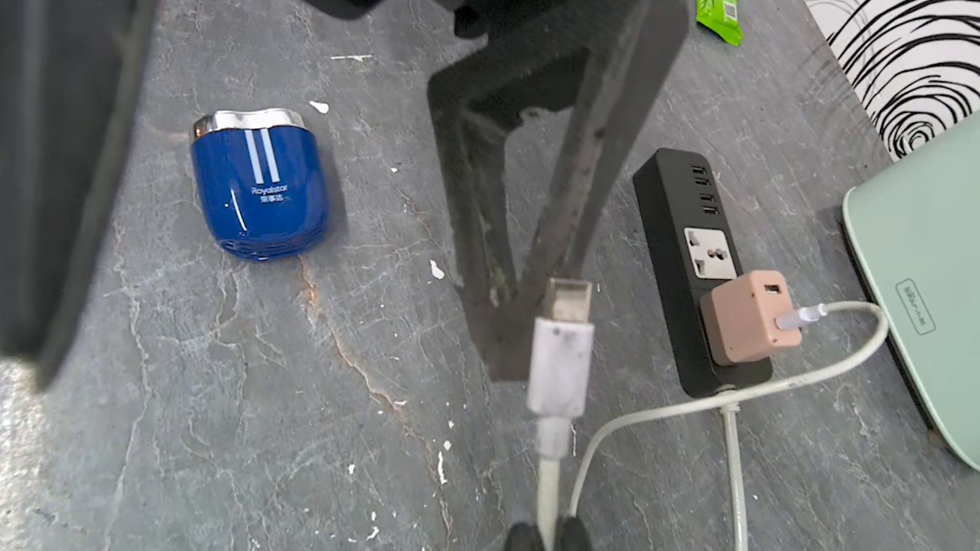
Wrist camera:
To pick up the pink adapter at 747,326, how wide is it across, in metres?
That'd be about 0.048m.
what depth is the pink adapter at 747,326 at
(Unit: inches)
Roughly 11.2in from the viewpoint.
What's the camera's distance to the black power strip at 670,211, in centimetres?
The depth is 34.9cm.
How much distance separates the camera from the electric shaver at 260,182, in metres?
About 0.244m.
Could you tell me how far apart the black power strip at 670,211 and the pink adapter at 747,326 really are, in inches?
Roughly 3.7in.
